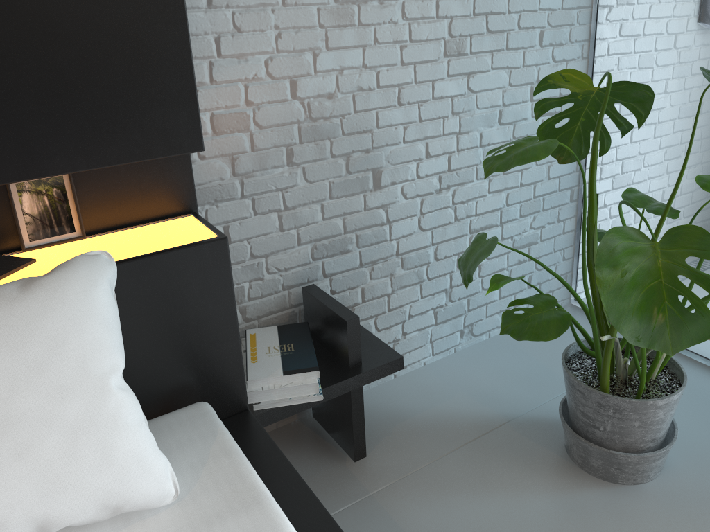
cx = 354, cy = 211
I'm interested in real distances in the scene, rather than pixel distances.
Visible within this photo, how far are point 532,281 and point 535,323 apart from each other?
0.81 m

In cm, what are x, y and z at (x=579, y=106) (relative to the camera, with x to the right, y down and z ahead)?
(60, -28, 164)

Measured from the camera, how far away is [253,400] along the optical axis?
4.86ft

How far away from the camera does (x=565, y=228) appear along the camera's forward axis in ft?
7.89

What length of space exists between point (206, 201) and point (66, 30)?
0.56 meters

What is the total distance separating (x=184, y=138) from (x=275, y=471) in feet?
2.35

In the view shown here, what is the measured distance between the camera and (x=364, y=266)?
1.91 meters

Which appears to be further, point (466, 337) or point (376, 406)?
point (466, 337)

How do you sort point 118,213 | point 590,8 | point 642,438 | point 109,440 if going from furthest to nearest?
point 590,8
point 642,438
point 118,213
point 109,440

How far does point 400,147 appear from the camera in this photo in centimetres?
187

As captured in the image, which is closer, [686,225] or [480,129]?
[686,225]

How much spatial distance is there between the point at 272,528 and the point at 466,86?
4.64ft

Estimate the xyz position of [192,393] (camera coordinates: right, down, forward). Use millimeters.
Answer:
(-359, 403, 1352)

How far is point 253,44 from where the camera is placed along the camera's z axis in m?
1.54

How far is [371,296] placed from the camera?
196cm

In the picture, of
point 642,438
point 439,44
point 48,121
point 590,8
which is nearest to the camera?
point 48,121

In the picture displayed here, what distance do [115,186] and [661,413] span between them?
1.42m

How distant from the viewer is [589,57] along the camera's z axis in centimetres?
223

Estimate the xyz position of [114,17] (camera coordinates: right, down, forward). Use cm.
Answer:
(-46, -37, 118)

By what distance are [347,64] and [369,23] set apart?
128mm

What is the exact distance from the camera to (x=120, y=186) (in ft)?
4.51

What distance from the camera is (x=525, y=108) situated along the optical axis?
83.4 inches
